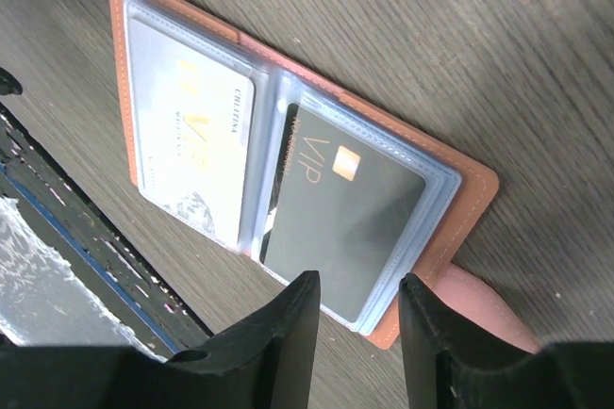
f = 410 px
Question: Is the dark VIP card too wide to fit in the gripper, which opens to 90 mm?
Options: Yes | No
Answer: No

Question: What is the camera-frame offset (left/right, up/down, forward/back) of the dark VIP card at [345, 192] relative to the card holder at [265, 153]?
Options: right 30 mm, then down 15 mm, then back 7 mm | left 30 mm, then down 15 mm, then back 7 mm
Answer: right 30 mm, then down 15 mm, then back 7 mm

